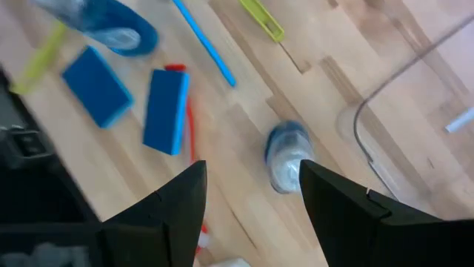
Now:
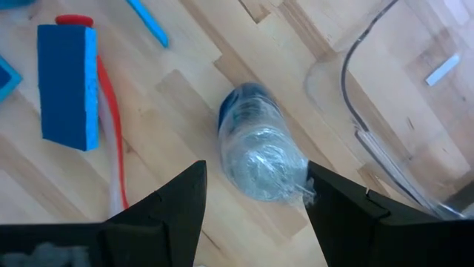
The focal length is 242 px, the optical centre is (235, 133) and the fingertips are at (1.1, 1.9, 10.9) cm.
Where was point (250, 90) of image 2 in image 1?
[292, 126]
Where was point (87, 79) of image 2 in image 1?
[179, 108]
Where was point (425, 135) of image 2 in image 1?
[444, 174]
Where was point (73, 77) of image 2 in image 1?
[171, 105]
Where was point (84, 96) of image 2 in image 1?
[175, 118]
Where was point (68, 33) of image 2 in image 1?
[171, 76]
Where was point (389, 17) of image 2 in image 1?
[410, 73]
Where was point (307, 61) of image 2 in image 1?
[339, 104]
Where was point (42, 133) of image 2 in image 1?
[143, 140]
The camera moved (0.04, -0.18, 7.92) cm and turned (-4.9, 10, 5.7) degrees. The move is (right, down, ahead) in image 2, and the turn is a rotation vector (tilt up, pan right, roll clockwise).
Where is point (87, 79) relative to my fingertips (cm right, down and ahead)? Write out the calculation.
Match in image 1: (179, 108)
Lens distortion: small
Without the rotation = (179, 108) rotated by (4.9, -10, -5.7) degrees = (128, 93)
Shift in x = 128 − 87 = 41 px
Pixels from centre = 128 − 235 = -107 px
Depth = (focal length × move right − pixels from centre × move ahead) / shift = (242 × 0.04 − (-107) × 7.92) / 41 = (9.68 − (-847.44)) / 41 = 857.12 / 41 = 20.9 cm
Right of the camera ≈ -13.0 cm
Down from the camera ≈ -4.7 cm
From the fingertips = (right, down, depth) − fingertips = (-13.0, -4.7, 20.9) − (1.1, 1.9, 10.9) = (-14.1, -6.6, 10.0) cm
Between the fingers? no
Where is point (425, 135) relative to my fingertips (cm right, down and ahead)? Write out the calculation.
Match in image 1: (444, 174)
Lens distortion: small
Without the rotation = (444, 174) rotated by (4.9, -10, -5.7) degrees = (380, 133)
Shift in x = 380 − 425 = -45 px
Pixels from centre = 380 − 235 = 145 px
Depth = (focal length × move right − pixels from centre × move ahead) / shift = (242 × 0.04 − 145 × 7.92) / (-45) = (9.68 − 1148.4) / (-45) = -1138.72 / (-45) = 25.3 cm
Right of the camera ≈ 20.1 cm
Down from the camera ≈ 0.2 cm
From the fingertips = (right, down, depth) − fingertips = (20.1, 0.2, 25.3) − (1.1, 1.9, 10.9) = (19.0, -1.7, 14.4) cm
Between the fingers? no
